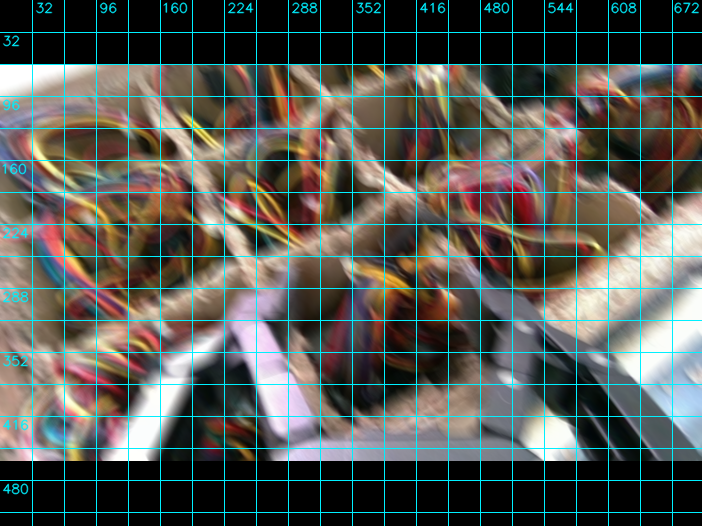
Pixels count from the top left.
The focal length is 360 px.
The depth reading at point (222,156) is 9 inches.
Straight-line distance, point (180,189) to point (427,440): 9 inches.
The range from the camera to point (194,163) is 9 inches.
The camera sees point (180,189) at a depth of 9 inches.
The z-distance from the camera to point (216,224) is 9 inches.
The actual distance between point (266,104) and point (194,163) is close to 3 inches.
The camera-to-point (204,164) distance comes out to 9 inches.
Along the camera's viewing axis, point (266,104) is 11 inches out.
